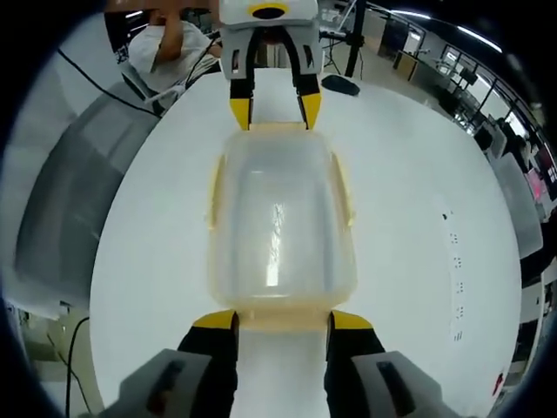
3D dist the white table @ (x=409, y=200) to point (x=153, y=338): 16.1 inches
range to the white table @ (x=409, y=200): 9.2 inches
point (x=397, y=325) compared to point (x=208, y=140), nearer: Point (x=397, y=325)
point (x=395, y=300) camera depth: 7.0 inches
